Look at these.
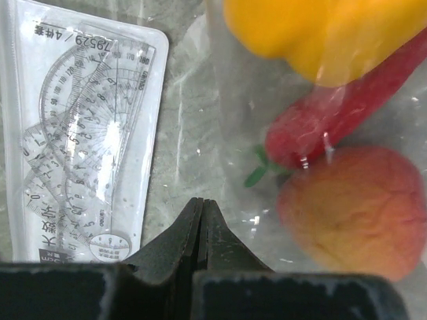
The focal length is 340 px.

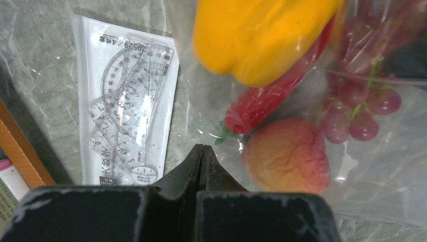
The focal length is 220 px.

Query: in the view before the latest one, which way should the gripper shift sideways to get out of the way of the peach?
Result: left
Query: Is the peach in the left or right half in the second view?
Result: right
